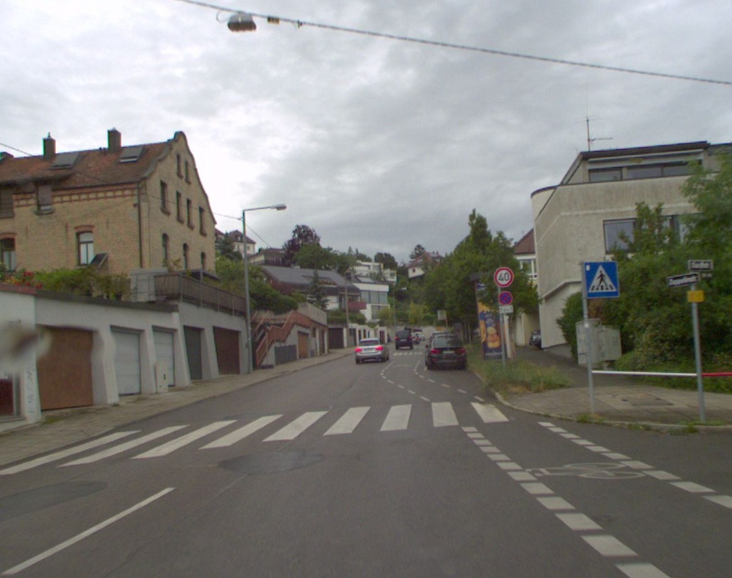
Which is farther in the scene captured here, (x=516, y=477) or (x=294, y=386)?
(x=294, y=386)

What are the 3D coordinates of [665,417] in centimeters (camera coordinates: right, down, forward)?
(575, 245, 1230)

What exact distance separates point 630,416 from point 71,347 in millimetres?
14903

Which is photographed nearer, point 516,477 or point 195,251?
point 516,477

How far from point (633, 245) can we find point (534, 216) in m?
9.89

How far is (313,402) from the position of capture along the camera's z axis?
17390 millimetres

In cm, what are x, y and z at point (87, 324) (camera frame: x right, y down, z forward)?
(-826, 107, 1897)

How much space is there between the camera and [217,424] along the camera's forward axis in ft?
46.2

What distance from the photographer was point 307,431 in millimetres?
11945

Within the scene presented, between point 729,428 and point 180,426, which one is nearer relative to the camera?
point 729,428

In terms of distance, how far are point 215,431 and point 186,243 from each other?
95.2 feet

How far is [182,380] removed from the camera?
83.5 ft

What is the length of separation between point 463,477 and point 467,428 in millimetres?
4234

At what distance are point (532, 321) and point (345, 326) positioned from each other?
33.3 metres

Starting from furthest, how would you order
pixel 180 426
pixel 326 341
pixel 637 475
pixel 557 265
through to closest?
pixel 326 341
pixel 557 265
pixel 180 426
pixel 637 475

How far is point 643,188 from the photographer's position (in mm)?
28259

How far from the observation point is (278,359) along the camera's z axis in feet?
133

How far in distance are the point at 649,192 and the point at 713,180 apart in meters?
10.9

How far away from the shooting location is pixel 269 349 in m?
38.4

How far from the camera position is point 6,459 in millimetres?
11029

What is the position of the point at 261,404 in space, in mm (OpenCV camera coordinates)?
(-2967, 3242, 17941)

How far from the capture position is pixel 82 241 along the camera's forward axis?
36.0m

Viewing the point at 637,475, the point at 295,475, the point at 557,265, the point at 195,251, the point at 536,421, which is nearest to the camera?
the point at 637,475
